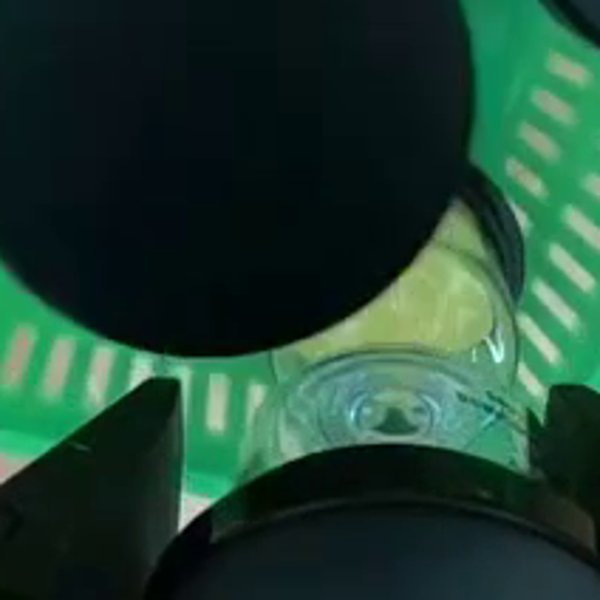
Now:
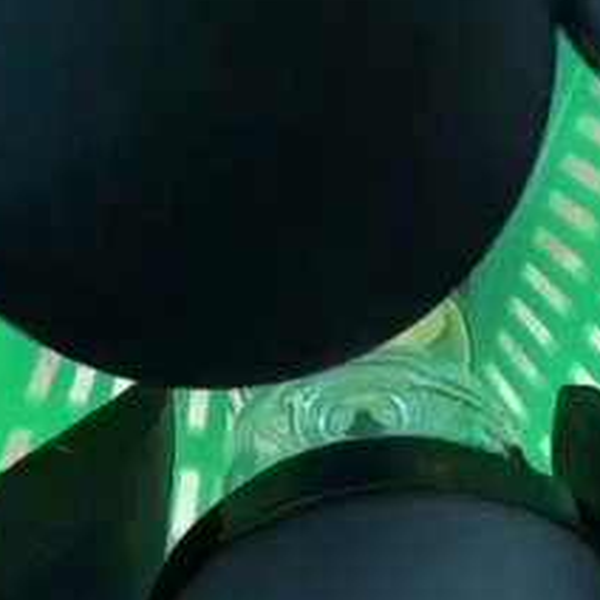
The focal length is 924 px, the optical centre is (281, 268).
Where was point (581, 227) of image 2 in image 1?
[544, 151]
